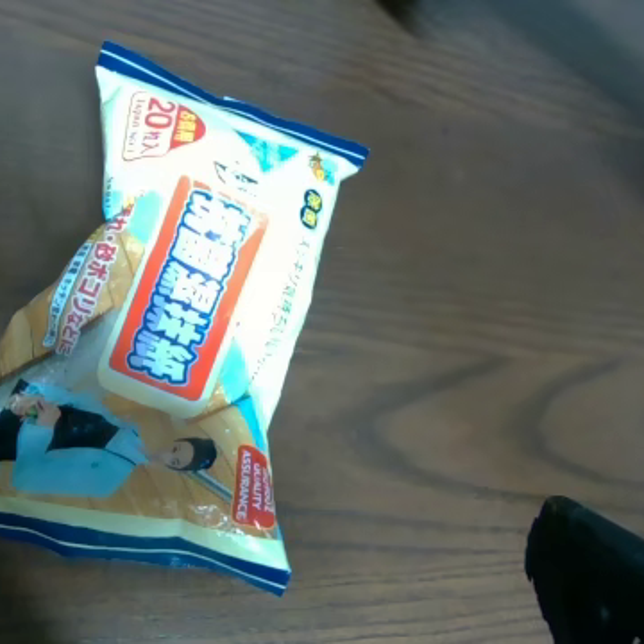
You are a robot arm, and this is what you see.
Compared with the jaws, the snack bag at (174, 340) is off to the left.
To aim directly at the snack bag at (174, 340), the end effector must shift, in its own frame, down.
